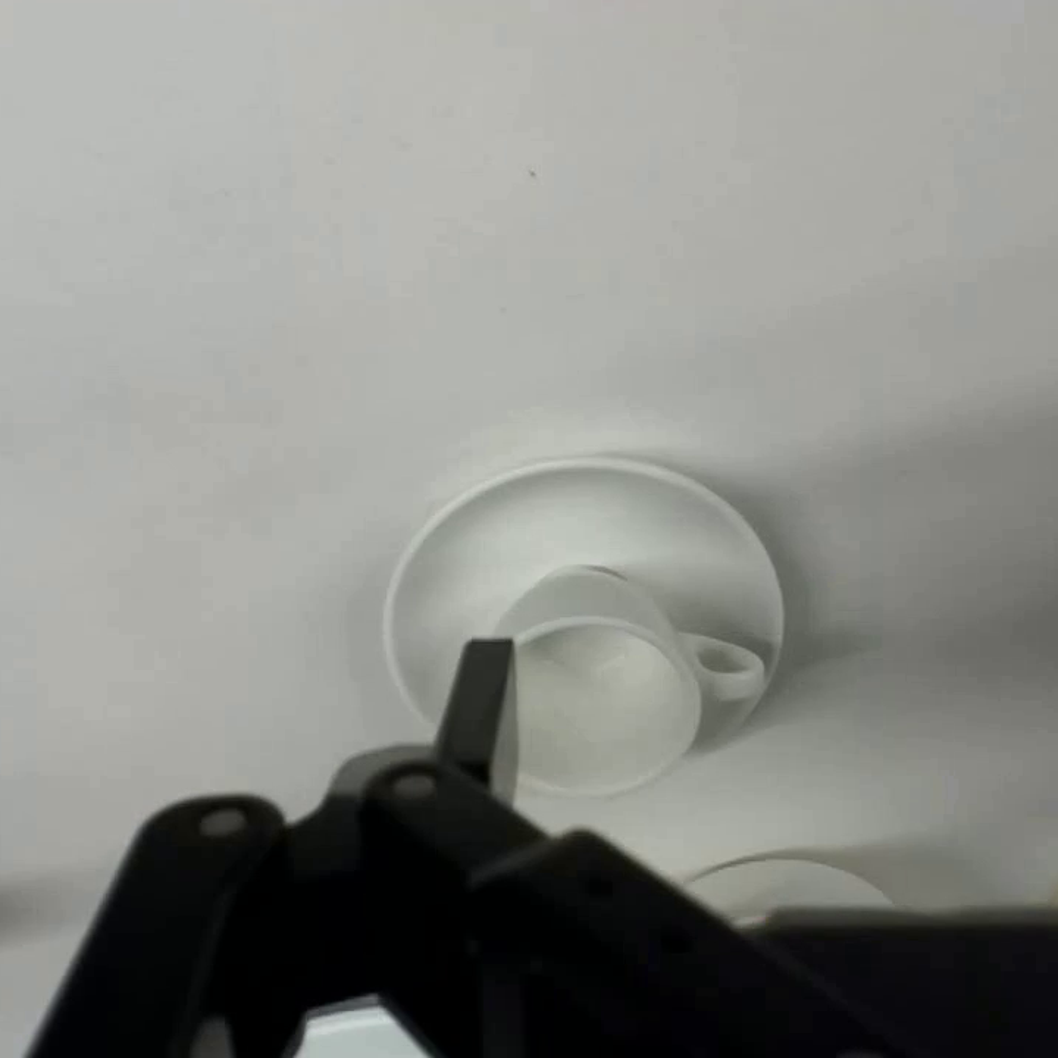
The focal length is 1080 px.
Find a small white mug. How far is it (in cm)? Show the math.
Position in the image: (617, 673)
Edges: (532, 588), (676, 760)
Size in the image = √((676 − 532)² + (760 − 588)²) = 224 px
Real size ≈ 6.6 cm
Depth = focal length × real size / size in the image = 1080 × 6.6 / 224 = 31.8 cm
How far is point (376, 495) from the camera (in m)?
0.316
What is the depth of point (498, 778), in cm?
13.0
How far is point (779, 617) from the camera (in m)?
0.324
